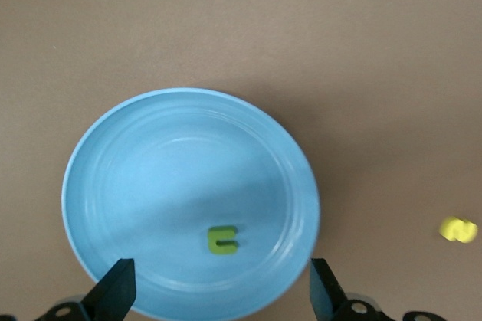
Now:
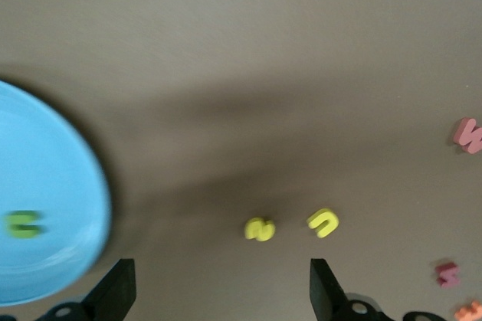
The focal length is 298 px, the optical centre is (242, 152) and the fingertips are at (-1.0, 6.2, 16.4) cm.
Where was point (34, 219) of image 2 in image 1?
[235, 233]
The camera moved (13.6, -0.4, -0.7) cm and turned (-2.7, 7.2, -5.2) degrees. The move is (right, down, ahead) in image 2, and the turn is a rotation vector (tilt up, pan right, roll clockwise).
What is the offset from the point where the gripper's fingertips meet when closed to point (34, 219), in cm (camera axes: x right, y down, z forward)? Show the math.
In image 1: (235, 233)
Lens distortion: small
Without the rotation = (235, 233) rotated by (2.7, -7.2, 5.2) degrees = (191, 216)
Shift in x = 191 - 34 = 157 px
Pixels from centre = 191 - 242 = -51 px
Depth = (focal length × move right - pixels from centre × move ahead) / shift = (298 × 13.6 - (-51) × (-0.7)) / 157 = (4052.8 - 35.7) / 157 = 4017.1 / 157 = 25.6 cm
Right of the camera ≈ -18.1 cm
Down from the camera ≈ 5.8 cm
From the fingertips = (right, down, depth) - fingertips = (-18.1, 5.8, 25.6) - (-1.0, 6.2, 16.4) = (-17.1, -0.4, 9.2) cm
Is that point where the fingertips would close? no
